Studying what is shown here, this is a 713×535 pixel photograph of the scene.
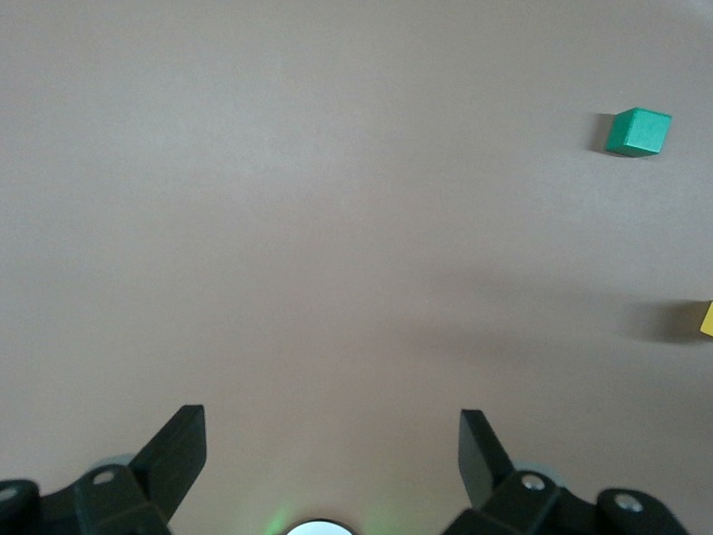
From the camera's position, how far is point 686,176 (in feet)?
2.00

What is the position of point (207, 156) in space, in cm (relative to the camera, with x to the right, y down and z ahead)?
(-22.2, -16.9, 63.0)

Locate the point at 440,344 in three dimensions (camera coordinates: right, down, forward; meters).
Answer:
(0.124, 0.112, 0.662)

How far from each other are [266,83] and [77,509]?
0.61 meters

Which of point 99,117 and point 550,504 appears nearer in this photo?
point 550,504

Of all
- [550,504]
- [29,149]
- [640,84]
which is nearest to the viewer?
[550,504]

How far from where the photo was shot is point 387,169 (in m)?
0.62

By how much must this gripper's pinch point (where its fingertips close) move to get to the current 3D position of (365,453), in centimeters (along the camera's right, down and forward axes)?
(2.1, 23.1, 53.3)

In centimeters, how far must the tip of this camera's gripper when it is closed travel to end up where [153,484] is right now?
6.6

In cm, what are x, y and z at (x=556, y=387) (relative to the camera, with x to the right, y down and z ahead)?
(30.6, 17.9, 66.7)

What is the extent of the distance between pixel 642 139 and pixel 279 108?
49.0 centimetres

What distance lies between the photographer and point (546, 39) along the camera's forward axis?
586mm

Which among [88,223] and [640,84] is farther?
[88,223]

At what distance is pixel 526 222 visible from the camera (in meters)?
0.63

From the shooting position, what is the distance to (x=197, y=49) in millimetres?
605

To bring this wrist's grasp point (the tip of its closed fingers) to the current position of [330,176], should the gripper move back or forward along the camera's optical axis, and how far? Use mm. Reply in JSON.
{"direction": "forward", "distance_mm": 464}

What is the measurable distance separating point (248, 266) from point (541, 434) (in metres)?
0.53

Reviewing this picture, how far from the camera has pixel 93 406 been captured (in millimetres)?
704

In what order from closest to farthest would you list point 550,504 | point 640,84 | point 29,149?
point 550,504
point 640,84
point 29,149

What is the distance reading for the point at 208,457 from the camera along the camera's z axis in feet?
2.33

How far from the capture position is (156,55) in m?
0.61

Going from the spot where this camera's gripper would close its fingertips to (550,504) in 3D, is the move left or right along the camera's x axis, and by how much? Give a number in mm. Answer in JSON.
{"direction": "right", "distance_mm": 54}

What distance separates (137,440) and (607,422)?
2.496 ft

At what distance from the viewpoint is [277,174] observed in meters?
0.63

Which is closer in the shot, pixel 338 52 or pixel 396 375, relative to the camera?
pixel 338 52

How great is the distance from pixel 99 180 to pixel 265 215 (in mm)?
256

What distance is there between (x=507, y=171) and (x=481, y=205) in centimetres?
6.0
